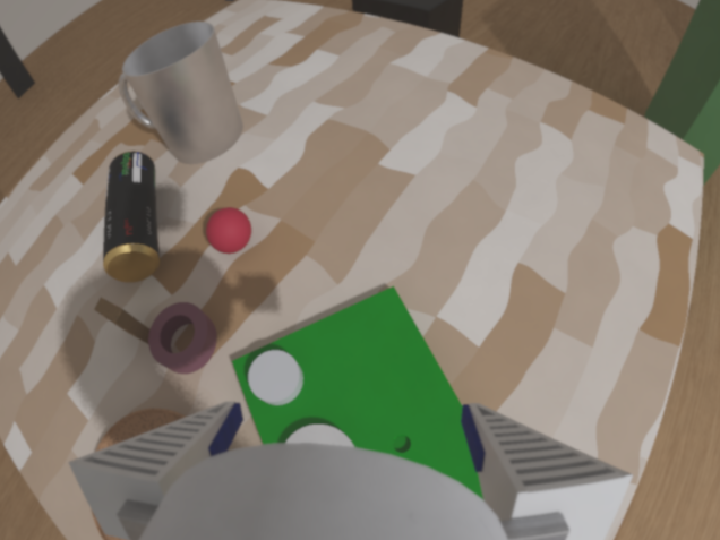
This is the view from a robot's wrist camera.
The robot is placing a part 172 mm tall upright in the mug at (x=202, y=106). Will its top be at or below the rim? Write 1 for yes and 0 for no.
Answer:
0
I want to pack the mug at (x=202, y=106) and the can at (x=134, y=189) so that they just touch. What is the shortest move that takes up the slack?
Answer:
about 23 mm
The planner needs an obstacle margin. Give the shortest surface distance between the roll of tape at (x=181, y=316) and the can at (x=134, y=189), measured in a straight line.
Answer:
about 48 mm
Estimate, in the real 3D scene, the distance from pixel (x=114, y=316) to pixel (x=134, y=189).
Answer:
about 131 mm
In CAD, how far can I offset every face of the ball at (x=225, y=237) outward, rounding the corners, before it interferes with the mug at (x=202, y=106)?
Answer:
about 101 mm
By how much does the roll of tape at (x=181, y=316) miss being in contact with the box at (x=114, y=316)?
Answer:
about 8 mm
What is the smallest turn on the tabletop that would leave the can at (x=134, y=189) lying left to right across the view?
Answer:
about 70°
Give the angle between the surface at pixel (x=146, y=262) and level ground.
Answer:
about 90°
